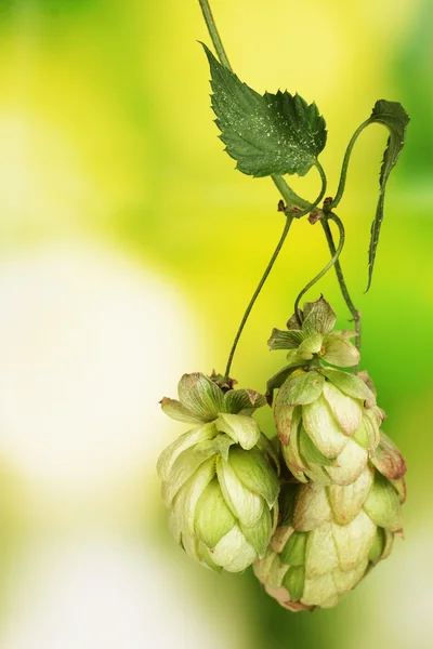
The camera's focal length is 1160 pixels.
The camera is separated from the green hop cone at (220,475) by 24.2 cm.
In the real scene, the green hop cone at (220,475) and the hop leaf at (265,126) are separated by 7.4 cm, point to point.
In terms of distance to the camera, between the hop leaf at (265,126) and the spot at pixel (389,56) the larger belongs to the spot at pixel (389,56).
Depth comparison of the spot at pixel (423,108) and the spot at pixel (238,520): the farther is the spot at pixel (423,108).
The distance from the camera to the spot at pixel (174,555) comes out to 33.7 cm.
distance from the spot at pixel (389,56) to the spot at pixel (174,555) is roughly 15.8 cm
